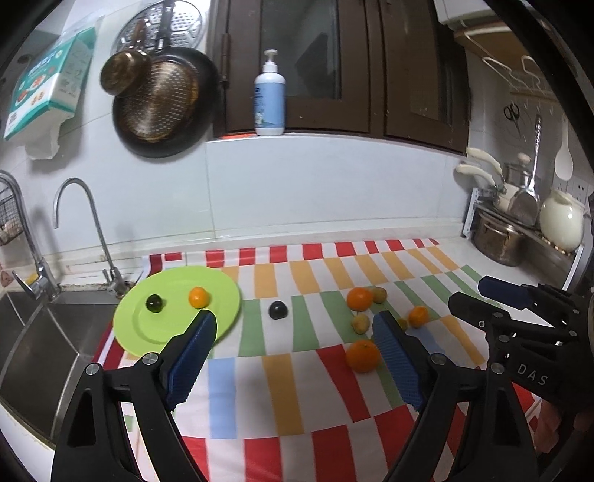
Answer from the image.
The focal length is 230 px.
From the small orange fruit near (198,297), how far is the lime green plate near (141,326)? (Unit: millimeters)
Measured in 3D, the distance from the small orange fruit near (198,297) to the lime green plate near (141,326) is 110 mm.
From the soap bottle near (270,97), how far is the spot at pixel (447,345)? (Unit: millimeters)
Measured in 3D, the distance from the soap bottle near (270,97) to the spot at pixel (447,345) is 517 mm.
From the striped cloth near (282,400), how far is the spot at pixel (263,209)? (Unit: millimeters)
Measured in 3D, the distance from the striped cloth near (282,400) to the spot at pixel (263,209) is 360 mm.
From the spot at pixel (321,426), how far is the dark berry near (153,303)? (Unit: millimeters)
Measured in 3D, the distance from the spot at pixel (321,426) to the dark berry near (153,303) is 298 mm.
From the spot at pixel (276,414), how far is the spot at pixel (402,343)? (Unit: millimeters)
Measured in 3D, the distance from the spot at pixel (276,414) to the spot at pixel (402,343) is 186 mm.
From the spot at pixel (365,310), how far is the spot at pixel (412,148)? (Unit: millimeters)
Measured in 3D, the distance from the spot at pixel (365,310) to the spot at pixel (412,148) is 398 mm.
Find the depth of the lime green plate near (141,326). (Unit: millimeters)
The lime green plate near (141,326) has a depth from the camera of 285 mm.
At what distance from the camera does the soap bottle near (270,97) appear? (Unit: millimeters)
From where the picture was taken, the soap bottle near (270,97) is about 360 mm away.
